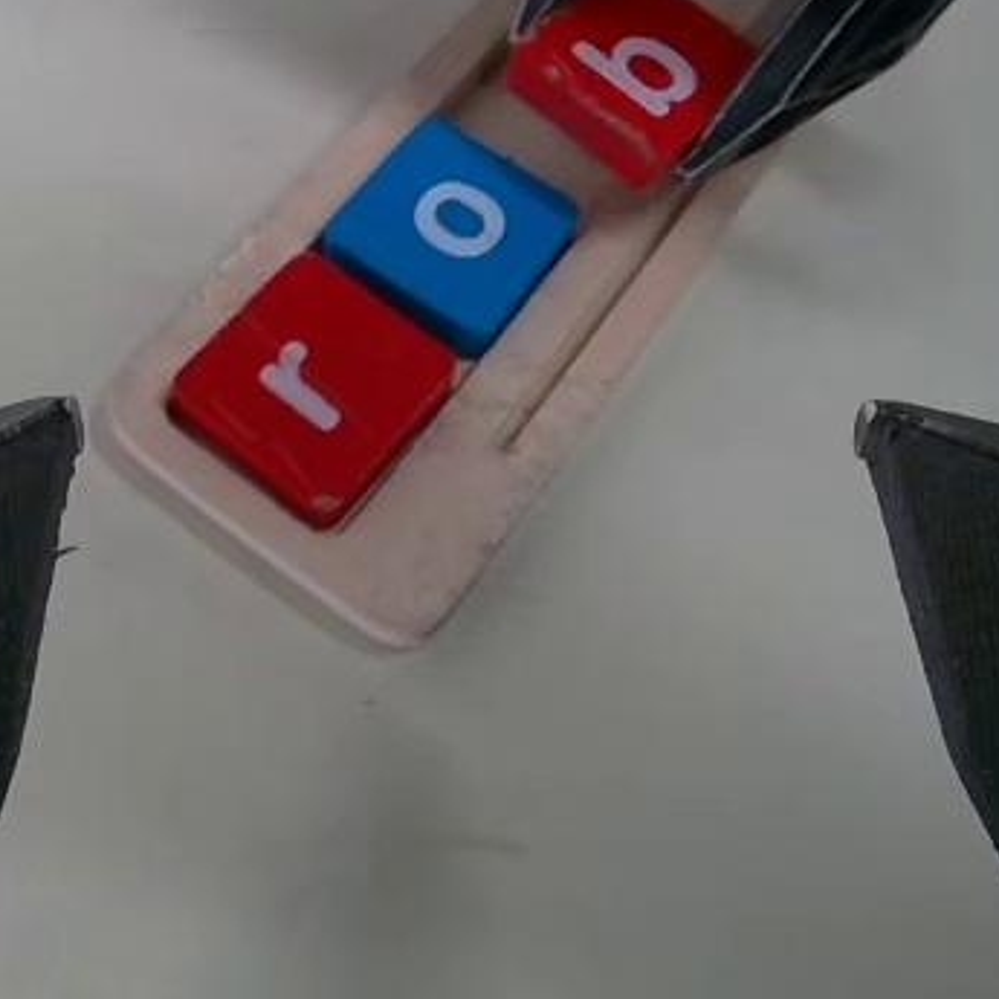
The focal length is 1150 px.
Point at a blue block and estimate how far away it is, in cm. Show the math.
Pixel: (447, 230)
Edge pixels: (374, 173), (533, 289)
Size in the image = sqrt((533 - 374)^2 + (289 - 173)^2) = 197 px
Physical size ≈ 3.1 cm
Distance = focal length * physical size / size in the image = 1150 * 3.1 / 197 = 18.1 cm
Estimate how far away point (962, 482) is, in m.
0.09
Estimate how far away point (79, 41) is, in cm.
20.1
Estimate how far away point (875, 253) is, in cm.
18.8
